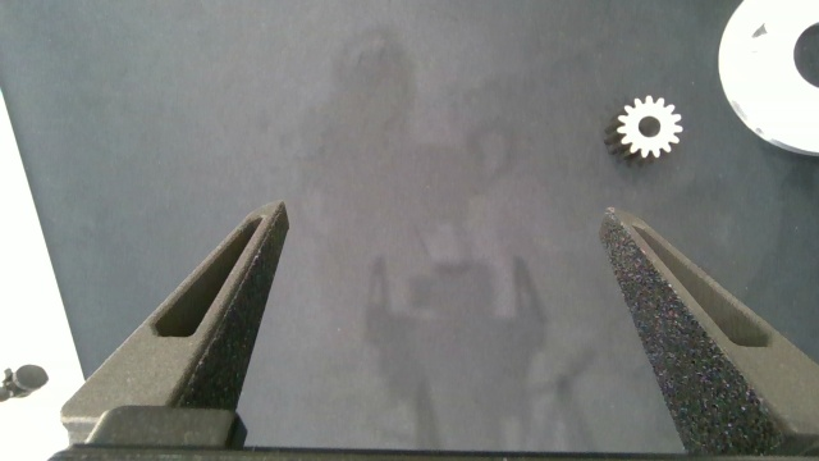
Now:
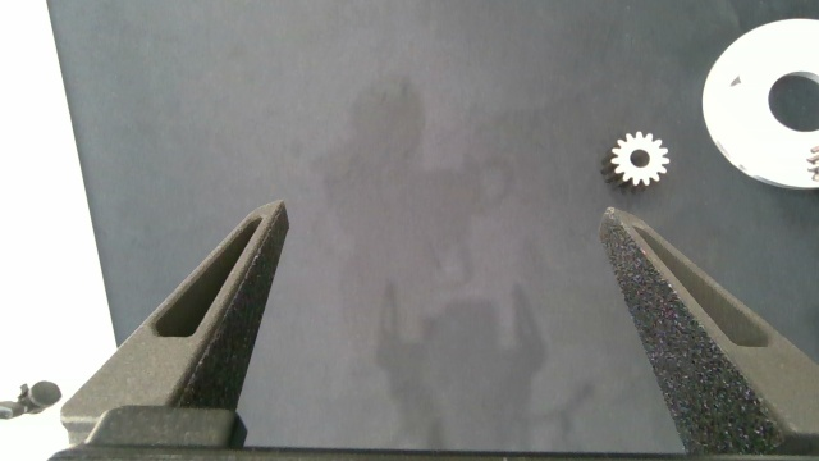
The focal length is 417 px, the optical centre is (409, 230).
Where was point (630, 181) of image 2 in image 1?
[638, 153]
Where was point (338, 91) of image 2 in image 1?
[307, 54]
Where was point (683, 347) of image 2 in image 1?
on the gripper
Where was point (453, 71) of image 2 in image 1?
[438, 28]
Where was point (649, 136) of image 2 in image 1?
[660, 101]
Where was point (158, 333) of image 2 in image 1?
on the gripper
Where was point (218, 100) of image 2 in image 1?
[171, 67]
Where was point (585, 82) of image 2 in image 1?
[587, 39]
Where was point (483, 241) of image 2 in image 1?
[473, 222]
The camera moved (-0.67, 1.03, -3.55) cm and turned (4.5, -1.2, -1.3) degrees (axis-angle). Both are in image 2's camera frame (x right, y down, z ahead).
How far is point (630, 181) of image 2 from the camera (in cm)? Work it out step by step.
Match in image 1: (638, 153)
Lens distortion: small
Without the rotation = (638, 153) rotated by (-4.5, 1.2, 1.3) degrees = (648, 191)
Disparity in x = 648 - 630 = 18 px
Pixels from centre = 648 - 409 = 239 px
Depth = (focal length * move right - pixels from centre * move ahead) / disparity = (417 * (-0.67) - 239 * (-3.55)) / 18 = (-279.39 - (-848.45)) / 18 = 569.06 / 18 = 31.6 cm
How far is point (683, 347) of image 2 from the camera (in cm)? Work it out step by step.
Match in image 1: it moves with the camera, so can't triangulate
Estimated depth: about 8.6 cm
